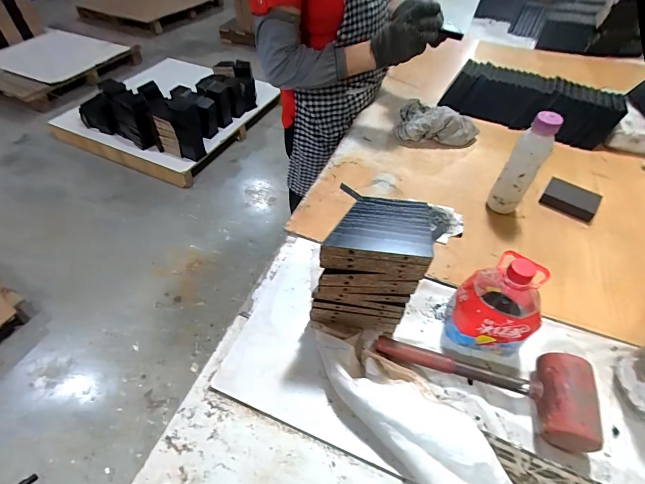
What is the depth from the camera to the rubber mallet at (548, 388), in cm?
45.5
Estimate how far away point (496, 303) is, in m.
0.437
